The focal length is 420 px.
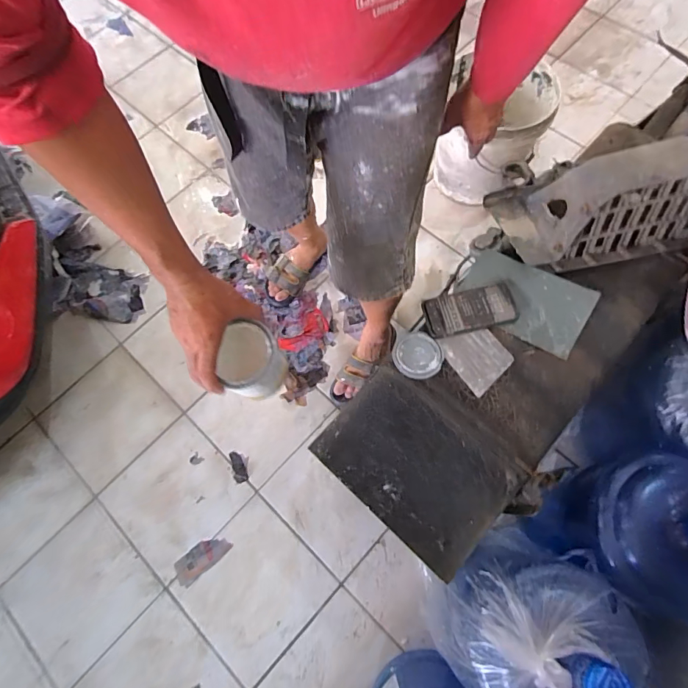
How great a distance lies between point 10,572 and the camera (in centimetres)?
100.9

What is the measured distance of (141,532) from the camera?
1.03m

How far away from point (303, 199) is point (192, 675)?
1052 millimetres

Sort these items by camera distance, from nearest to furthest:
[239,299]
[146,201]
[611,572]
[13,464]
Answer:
[146,201] < [239,299] < [611,572] < [13,464]

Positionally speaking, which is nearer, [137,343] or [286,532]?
[286,532]

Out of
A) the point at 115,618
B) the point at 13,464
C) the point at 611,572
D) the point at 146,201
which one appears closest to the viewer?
the point at 146,201

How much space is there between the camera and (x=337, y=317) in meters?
1.22

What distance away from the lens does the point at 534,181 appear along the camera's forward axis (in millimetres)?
849

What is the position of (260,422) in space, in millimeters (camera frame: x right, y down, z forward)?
(-228, 214, 1144)

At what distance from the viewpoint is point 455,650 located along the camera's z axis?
2.200ft

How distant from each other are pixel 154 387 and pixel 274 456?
0.40 meters

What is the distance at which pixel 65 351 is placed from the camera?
1.22 meters

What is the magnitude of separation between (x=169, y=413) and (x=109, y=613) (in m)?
0.47

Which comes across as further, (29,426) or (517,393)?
(29,426)

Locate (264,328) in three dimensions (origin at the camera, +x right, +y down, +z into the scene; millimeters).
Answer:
(-107, -21, 560)

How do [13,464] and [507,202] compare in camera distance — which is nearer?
[507,202]

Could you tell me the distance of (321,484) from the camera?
1064mm

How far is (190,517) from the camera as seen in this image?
1039mm

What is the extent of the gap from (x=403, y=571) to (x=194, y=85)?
181.6 centimetres

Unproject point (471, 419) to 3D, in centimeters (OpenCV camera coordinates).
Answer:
(22.2, 13.1, 72.6)

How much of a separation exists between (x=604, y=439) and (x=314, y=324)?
0.78m

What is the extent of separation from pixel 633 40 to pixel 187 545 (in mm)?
2207

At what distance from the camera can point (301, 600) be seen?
0.97 m
